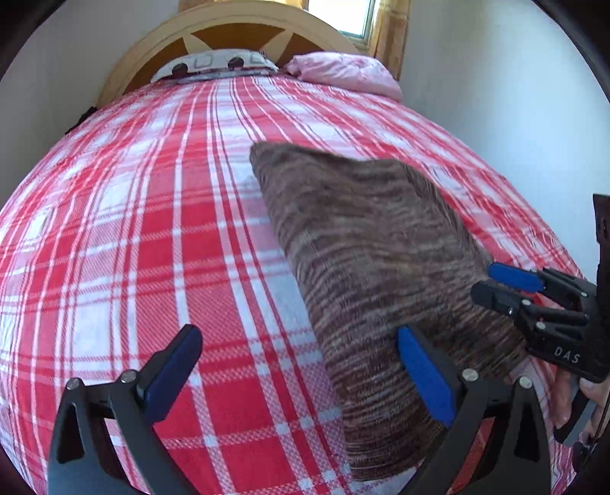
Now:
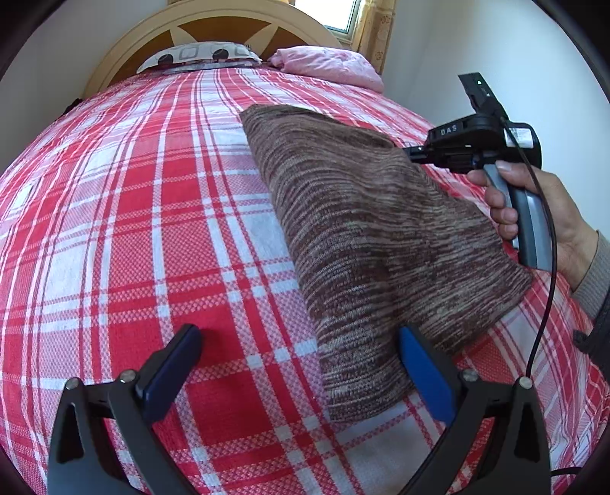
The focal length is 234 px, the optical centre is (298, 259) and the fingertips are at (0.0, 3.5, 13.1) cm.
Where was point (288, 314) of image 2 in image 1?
[313, 386]
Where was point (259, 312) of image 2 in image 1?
[286, 384]
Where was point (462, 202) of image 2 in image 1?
[481, 252]
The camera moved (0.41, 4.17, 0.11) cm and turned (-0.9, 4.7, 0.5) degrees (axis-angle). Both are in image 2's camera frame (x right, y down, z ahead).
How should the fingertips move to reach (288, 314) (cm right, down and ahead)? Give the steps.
Same point in image 1: (313, 386)
Lens distortion: too large to triangulate
Estimated depth ≈ 12.0 cm
Right of the camera = (x − centre x) × depth ÷ focal length = (288 − 298) × 12.0 ÷ 234 = -0.5 cm
Down from the camera = (y − centre y) × depth ÷ focal length = (314 − 259) × 12.0 ÷ 234 = 2.8 cm
Offset = (right, down, depth) − fingertips = (-0.5, 2.8, 12.0) − (0.0, 3.5, 13.1) = (-0.5, -0.7, -1.1) cm
Is that point where the fingertips would close? yes
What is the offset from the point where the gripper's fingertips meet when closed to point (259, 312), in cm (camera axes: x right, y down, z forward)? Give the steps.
Same point in image 1: (286, 384)
Lens distortion: too large to triangulate
Estimated depth ≈ 11.8 cm
Right of the camera = (x − centre x) × depth ÷ focal length = (259 − 298) × 11.8 ÷ 234 = -2.0 cm
Down from the camera = (y − centre y) × depth ÷ focal length = (312 − 259) × 11.8 ÷ 234 = 2.7 cm
Offset = (right, down, depth) − fingertips = (-2.0, 2.7, 11.8) − (0.0, 3.5, 13.1) = (-2.0, -0.8, -1.3) cm
Is that point where the fingertips would close? maybe
